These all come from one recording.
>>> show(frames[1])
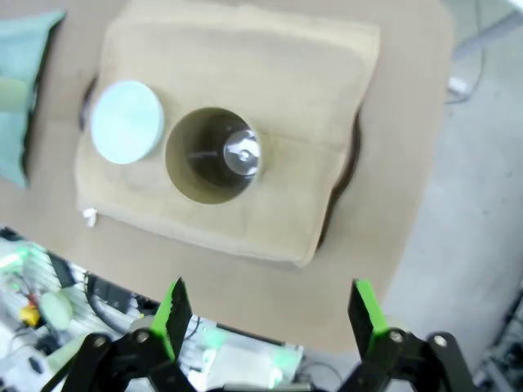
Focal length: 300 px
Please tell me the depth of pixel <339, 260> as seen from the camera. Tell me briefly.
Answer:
The depth of pixel <339, 260> is 16.2 inches.
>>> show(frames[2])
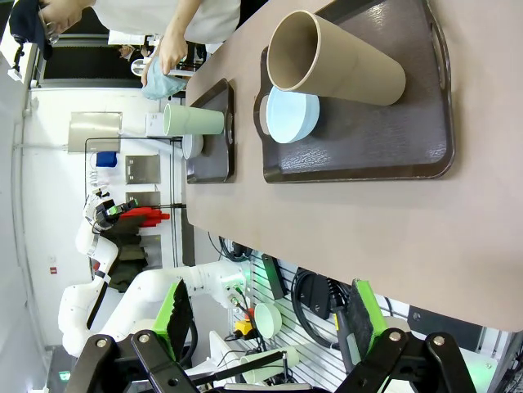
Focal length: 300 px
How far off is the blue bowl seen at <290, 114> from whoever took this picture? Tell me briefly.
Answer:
Measured from the camera, the blue bowl seen at <290, 114> is 17.9 inches away.
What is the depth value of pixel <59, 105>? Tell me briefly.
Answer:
The camera sees pixel <59, 105> at a depth of 130.9 inches.
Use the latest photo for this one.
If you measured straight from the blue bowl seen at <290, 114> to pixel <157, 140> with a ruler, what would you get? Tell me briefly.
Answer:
The blue bowl seen at <290, 114> and pixel <157, 140> sit about 158.9 inches from each other.
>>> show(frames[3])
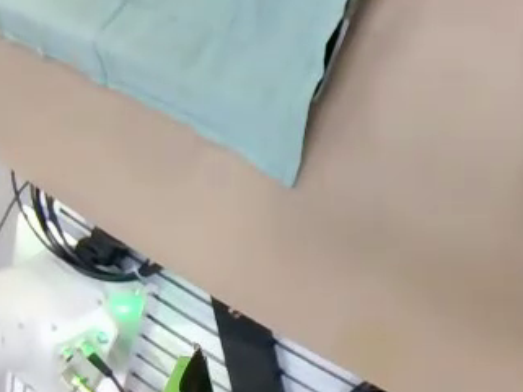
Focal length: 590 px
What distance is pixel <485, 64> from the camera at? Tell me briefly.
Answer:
Along the camera's viewing axis, pixel <485, 64> is 13.8 inches out.
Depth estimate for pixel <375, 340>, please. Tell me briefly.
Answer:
Pixel <375, 340> sits 16.2 inches from the camera.
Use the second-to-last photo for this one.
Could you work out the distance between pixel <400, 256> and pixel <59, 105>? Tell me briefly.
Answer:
The distance separating pixel <400, 256> and pixel <59, 105> is roughly 178.0 inches.
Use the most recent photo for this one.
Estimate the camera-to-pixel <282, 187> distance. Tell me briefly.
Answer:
The z-distance from the camera to pixel <282, 187> is 17.0 inches.
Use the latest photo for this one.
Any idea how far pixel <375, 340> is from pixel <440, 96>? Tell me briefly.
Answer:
In the real scene, pixel <375, 340> and pixel <440, 96> are separated by 7.1 inches, point to point.
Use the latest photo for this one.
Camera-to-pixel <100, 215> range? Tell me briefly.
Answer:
In camera coordinates, pixel <100, 215> has a depth of 20.7 inches.
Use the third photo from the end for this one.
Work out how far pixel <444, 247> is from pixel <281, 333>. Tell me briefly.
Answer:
Going straight from pixel <444, 247> to pixel <281, 333> covers 44.4 inches.
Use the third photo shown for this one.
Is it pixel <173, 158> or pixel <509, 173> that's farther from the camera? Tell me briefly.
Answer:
Of pixel <173, 158> and pixel <509, 173>, the one with the larger depth is pixel <173, 158>.
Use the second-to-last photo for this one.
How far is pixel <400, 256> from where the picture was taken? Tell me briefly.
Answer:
Looking through the camera, pixel <400, 256> is about 14.1 inches away.
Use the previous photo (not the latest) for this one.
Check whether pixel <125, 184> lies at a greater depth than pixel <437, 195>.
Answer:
Yes
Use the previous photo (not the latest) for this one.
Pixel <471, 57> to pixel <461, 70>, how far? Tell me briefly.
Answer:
The 3D distance between pixel <471, 57> and pixel <461, 70> comes to 0.8 inches.
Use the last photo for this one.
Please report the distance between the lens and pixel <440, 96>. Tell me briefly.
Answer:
Relative to the camera, pixel <440, 96> sits at a depth of 14.5 inches.
